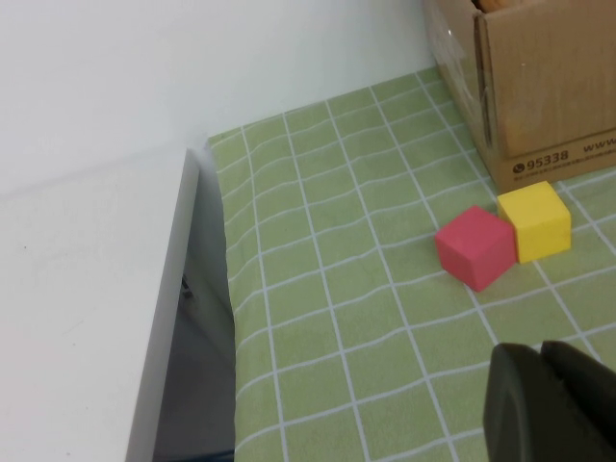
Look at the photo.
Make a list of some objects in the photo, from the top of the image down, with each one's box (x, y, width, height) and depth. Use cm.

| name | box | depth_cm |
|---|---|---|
| brown cardboard box | [424, 0, 192, 192] | 40.8 |
| yellow cube | [498, 181, 74, 82] | 41.1 |
| red cube | [435, 206, 82, 86] | 41.0 |

